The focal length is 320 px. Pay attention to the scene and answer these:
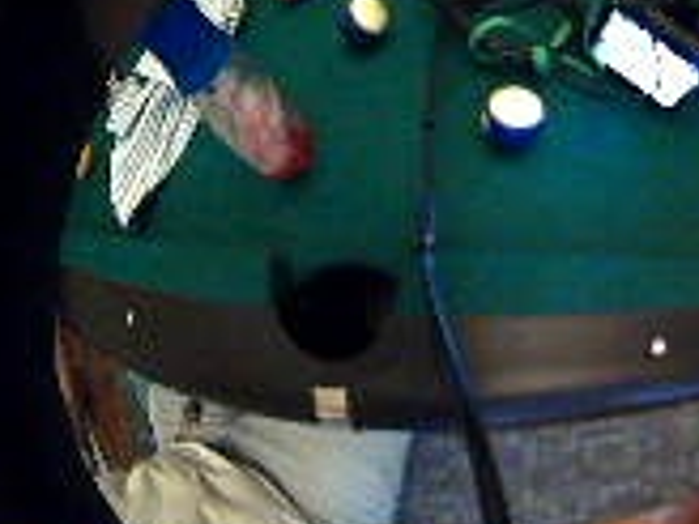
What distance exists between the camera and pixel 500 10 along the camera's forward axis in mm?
301

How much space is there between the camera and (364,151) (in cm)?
33.6

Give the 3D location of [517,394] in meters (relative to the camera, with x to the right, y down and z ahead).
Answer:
(0.149, 0.134, 0.274)

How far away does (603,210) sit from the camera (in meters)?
0.25

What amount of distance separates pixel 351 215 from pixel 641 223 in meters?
0.30

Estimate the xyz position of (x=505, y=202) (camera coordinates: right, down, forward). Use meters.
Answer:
(0.149, -0.059, 0.291)

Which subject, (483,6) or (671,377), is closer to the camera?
(671,377)

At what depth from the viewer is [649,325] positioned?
221 mm

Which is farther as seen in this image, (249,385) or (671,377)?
(249,385)

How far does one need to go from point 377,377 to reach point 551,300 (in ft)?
0.61

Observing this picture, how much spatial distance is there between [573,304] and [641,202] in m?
0.14

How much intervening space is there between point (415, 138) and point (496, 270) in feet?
0.52

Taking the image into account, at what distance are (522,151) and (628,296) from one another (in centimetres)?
19.1

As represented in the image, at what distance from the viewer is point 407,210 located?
12.37 inches

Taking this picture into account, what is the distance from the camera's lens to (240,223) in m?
0.39

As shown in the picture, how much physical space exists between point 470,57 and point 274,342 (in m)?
0.38

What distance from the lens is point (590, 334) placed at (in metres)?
0.25

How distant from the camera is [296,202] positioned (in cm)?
36.2

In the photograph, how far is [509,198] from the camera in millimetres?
289

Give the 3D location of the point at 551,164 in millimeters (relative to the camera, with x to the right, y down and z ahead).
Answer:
(198, -101, 273)
